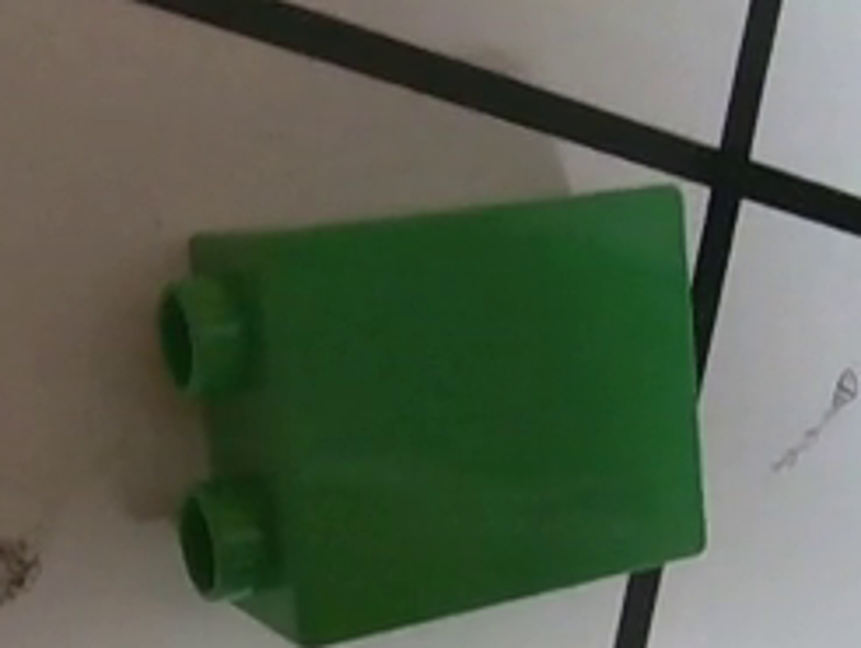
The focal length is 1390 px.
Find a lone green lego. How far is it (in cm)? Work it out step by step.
Position in the image: (453, 408)
Opposite edges: (208, 447), (698, 393)
Size in pixels = sqrt((698 - 208)^2 + (447 - 393)^2) = 493 px
Real size ≈ 4.1 cm
Depth = focal length * real size / size in pixels = 1390 * 4.1 / 493 = 11.6 cm
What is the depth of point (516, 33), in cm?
12.4
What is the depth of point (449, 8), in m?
0.121
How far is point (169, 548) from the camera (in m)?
0.115
